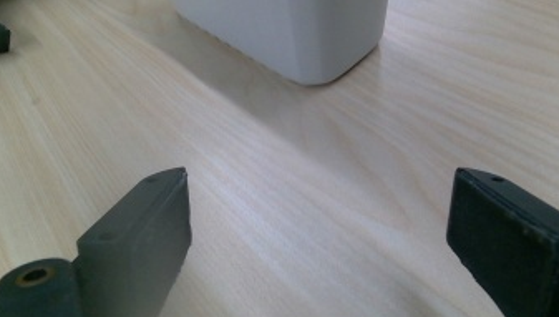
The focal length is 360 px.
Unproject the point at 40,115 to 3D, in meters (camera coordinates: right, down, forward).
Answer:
(-0.140, -0.025, 0.214)

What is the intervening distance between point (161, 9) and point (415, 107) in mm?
196

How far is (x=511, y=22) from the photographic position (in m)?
0.210

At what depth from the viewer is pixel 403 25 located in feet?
0.724

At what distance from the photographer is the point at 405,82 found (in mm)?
192

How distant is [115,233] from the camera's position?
6.6 cm

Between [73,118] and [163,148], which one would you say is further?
[73,118]

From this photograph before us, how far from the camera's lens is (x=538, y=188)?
5.82 inches

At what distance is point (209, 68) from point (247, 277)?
13.0cm

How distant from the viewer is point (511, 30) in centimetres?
20.6

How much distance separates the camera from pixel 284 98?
7.69 inches

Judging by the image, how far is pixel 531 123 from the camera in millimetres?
167

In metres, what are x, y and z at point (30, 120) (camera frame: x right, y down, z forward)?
(-0.145, -0.022, 0.213)

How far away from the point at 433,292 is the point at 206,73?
0.166 meters

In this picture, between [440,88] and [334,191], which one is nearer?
[334,191]

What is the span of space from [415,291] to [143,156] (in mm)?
140

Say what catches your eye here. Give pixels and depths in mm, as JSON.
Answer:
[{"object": "container", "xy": [286, 12], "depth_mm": 160}]

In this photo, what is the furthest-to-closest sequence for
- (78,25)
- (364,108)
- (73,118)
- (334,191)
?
1. (78,25)
2. (73,118)
3. (364,108)
4. (334,191)
